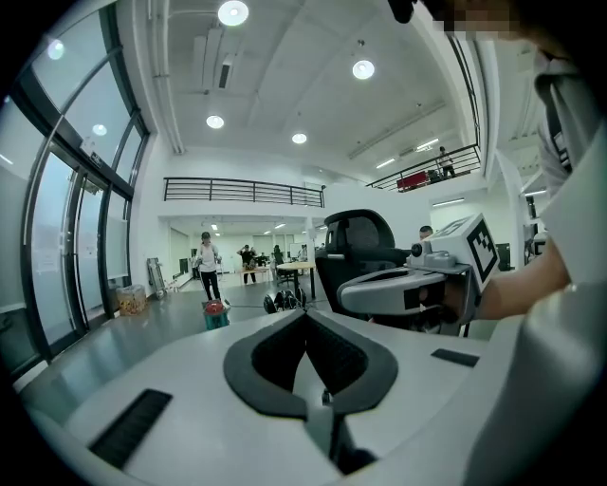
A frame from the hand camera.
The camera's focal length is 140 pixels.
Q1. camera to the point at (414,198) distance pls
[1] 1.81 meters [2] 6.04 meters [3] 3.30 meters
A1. [3] 3.30 meters

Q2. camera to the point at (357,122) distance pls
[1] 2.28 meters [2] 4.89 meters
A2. [2] 4.89 meters

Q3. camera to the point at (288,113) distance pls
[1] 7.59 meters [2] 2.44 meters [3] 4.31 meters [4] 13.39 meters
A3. [3] 4.31 meters

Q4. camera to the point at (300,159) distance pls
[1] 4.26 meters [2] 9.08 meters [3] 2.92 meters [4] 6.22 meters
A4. [4] 6.22 meters

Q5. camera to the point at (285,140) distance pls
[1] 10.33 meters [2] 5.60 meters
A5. [2] 5.60 meters

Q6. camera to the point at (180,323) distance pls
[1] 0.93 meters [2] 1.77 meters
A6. [2] 1.77 meters

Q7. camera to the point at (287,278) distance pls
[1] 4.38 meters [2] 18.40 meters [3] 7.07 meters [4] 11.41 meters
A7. [1] 4.38 meters

